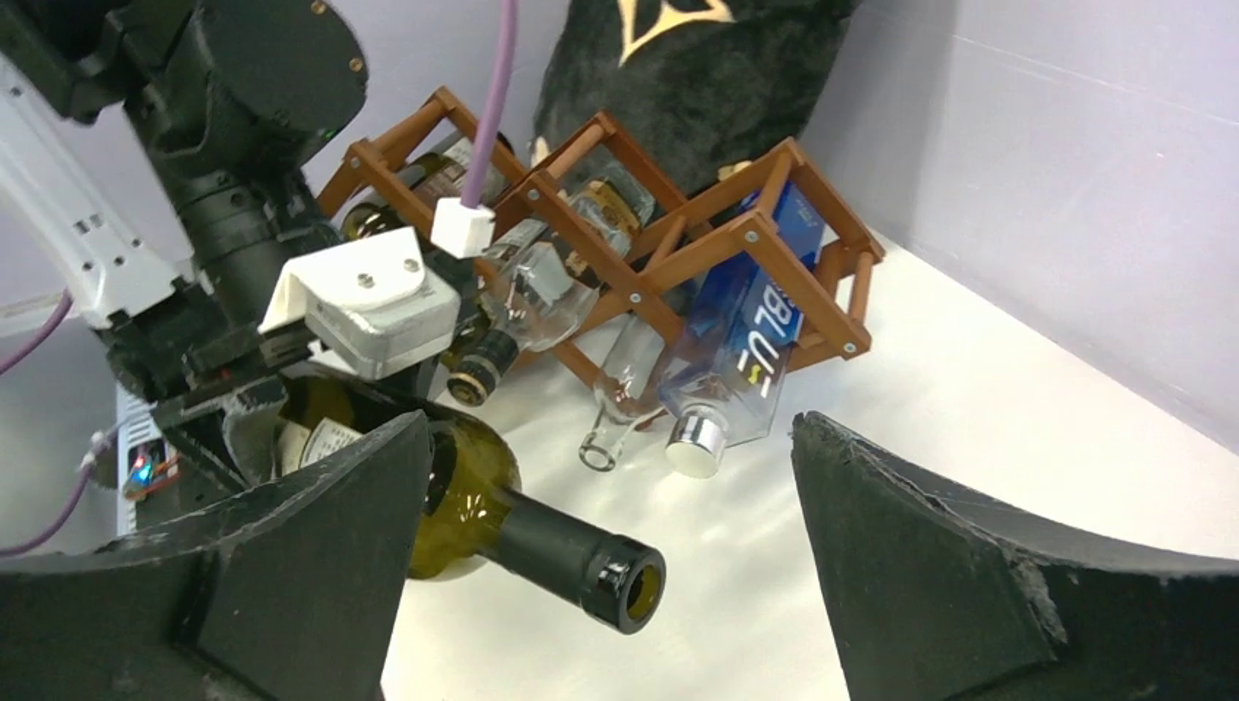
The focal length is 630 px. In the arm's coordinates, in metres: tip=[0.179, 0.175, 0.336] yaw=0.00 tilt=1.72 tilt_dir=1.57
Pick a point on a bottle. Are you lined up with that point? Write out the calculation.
Bottle: pixel (591, 565)
Spot straight below the gripper: (612, 590)
Offset right in the picture ≈ -0.007 m
Offset up in the picture ≈ 0.007 m
Picture right, in the arm's axes = (cos(yaw), sin(yaw)) = (cos(0.00), sin(0.00)) = (1.000, 0.000)
Picture up, in the arm's axes = (-sin(yaw), cos(yaw)) = (0.000, 1.000)
Move = offset right * picture right + offset up * picture up = -0.007 * (1.000, 0.000) + 0.007 * (0.000, 1.000) = (-0.007, 0.007) m
Goal = tip + move = (0.179, 0.175) + (-0.007, 0.007) = (0.172, 0.182) m
Length of the move = sqrt((-0.007)^2 + 0.007^2) = 0.010 m
Lined up (within 0.02 m)? 0.010 < 0.02, so yes
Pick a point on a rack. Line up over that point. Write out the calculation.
Rack: pixel (832, 342)
Spot straight below the gripper: (612, 590)
Offset right in the picture ≈ 0.147 m
Offset up in the picture ≈ 0.223 m
Picture right, in the arm's axes = (cos(yaw), sin(yaw)) = (cos(0.00), sin(0.00)) = (1.000, 0.000)
Picture up, in the arm's axes = (-sin(yaw), cos(yaw)) = (0.000, 1.000)
Move = offset right * picture right + offset up * picture up = 0.147 * (1.000, 0.000) + 0.223 * (0.000, 1.000) = (0.147, 0.223) m
Goal = tip + move = (0.179, 0.175) + (0.147, 0.223) = (0.326, 0.398) m
Length of the move = sqrt(0.147^2 + 0.223^2) = 0.267 m
Lined up before the move (within 0.02 m)? 0.267 >= 0.02, so no
